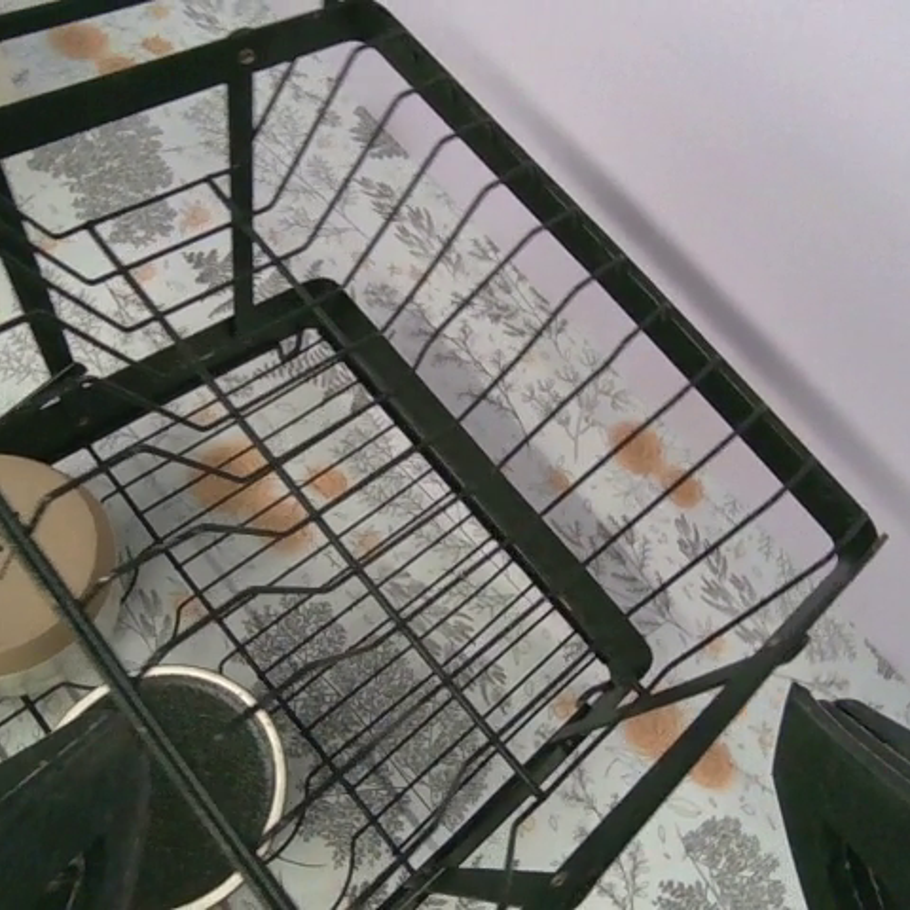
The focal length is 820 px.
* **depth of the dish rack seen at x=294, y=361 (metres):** 0.512
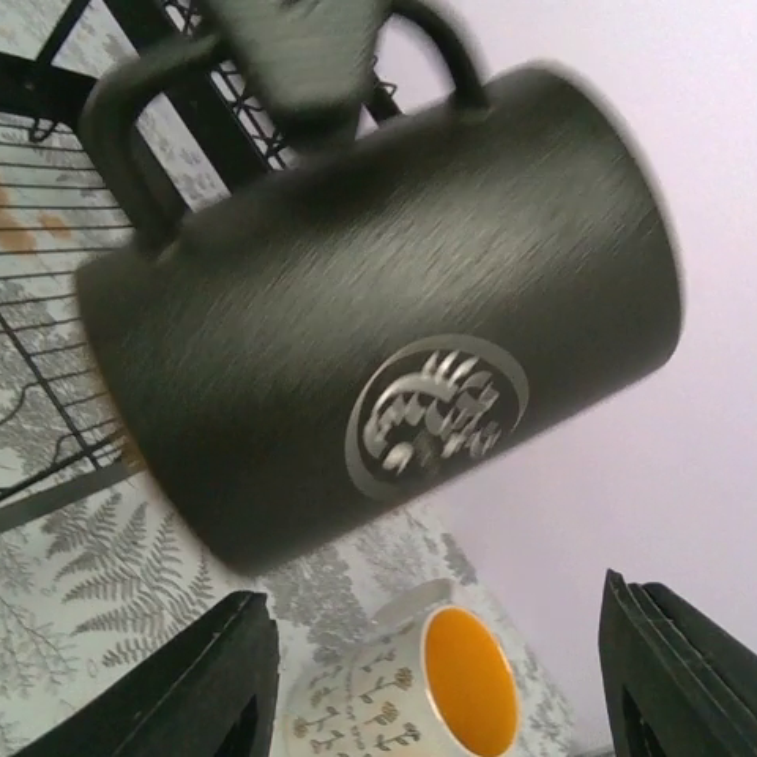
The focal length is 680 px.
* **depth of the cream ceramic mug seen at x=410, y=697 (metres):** 0.357
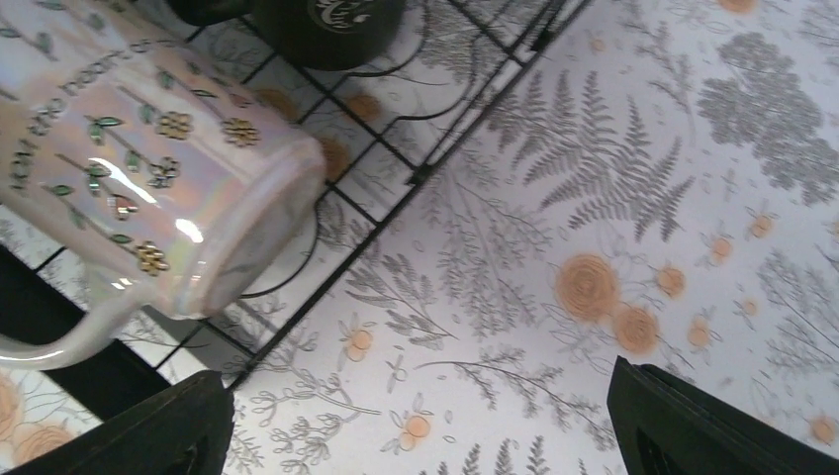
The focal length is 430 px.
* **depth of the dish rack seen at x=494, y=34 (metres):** 0.267
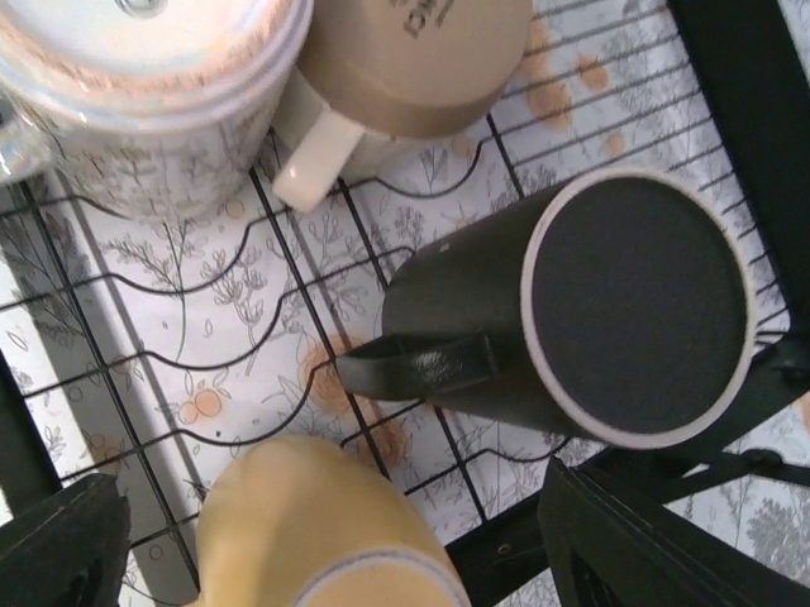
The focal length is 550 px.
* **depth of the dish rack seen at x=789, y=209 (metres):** 0.309
